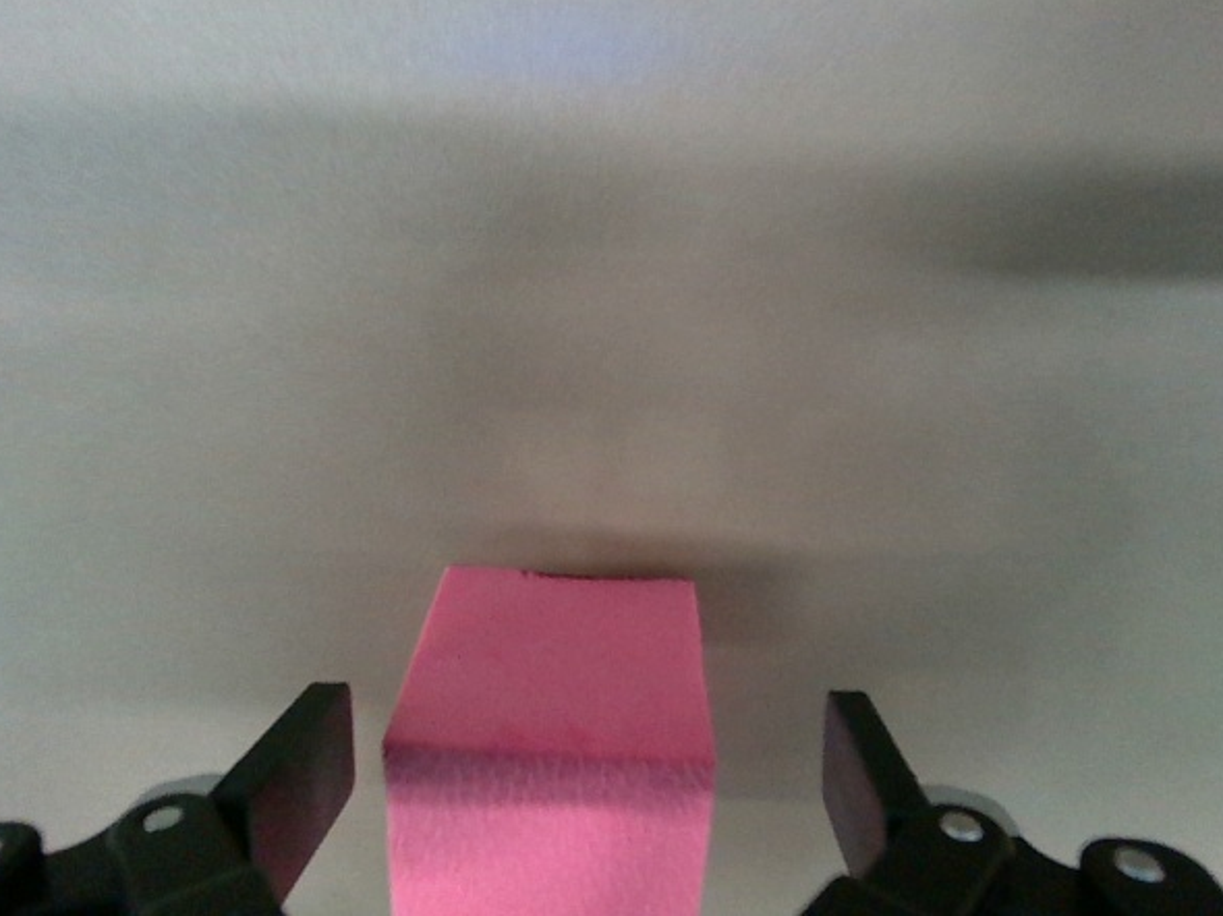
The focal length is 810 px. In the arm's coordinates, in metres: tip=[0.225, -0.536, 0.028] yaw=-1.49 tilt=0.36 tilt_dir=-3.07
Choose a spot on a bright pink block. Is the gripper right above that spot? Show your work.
Bright pink block: at (552, 647)
Going straight down, the gripper lands at: (590, 731)
Gap right in the picture ~ -0.008 m
Gap up in the picture ~ 0.015 m
Picture right, in the arm's axes = (cos(yaw), sin(yaw)) = (cos(-1.49), sin(-1.49)) = (0.081, -0.997)
Picture up, in the arm's axes = (-sin(yaw), cos(yaw)) = (0.997, 0.081)
Move = gap right * picture right + gap up * picture up = -0.008 * (0.081, -0.997) + 0.015 * (0.997, 0.081) = (0.014, 0.009) m
Goal = tip + move = (0.225, -0.536) + (0.014, 0.009) = (0.239, -0.527) m
Distance to move = sqrt(0.014**2 + 0.009**2) = 0.017 m
Lined up (within 0.02 m)? 0.017 < 0.02, so yes
